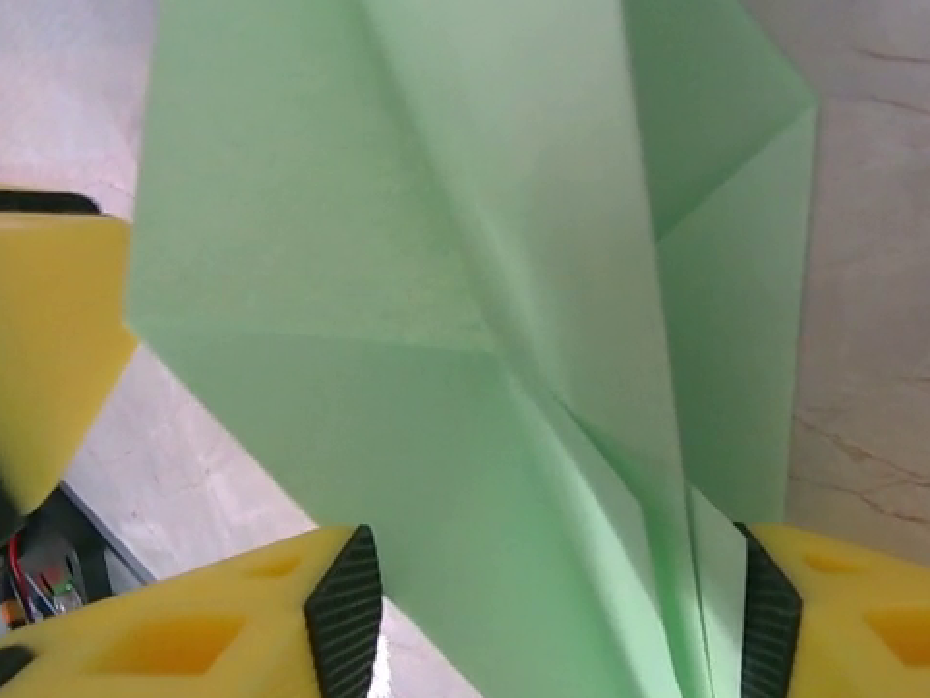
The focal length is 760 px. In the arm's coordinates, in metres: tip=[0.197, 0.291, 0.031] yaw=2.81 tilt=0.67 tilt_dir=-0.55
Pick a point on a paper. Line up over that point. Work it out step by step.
Paper: at (406, 265)
Where the gripper would land: (601, 517)
Gap right in the image: about -0.029 m
Gap up in the image: about 0.031 m
Image right, in the arm's axes = (cos(yaw), sin(yaw)) = (cos(2.81), sin(2.81)) = (-0.946, 0.326)
Image up, in the arm's axes = (-sin(yaw), cos(yaw)) = (-0.326, -0.946)
Move = gap right * image right + gap up * image up = -0.029 * (-0.946, 0.326) + 0.031 * (-0.326, -0.946) = (0.017, -0.039) m
New position = tip + move = (0.197, 0.291) + (0.017, -0.039) = (0.214, 0.252) m
Length of the move = sqrt(0.017^2 + (-0.039)^2) = 0.043 m
Lined up to begin with (within 0.02 m)? 0.043 >= 0.02, so no
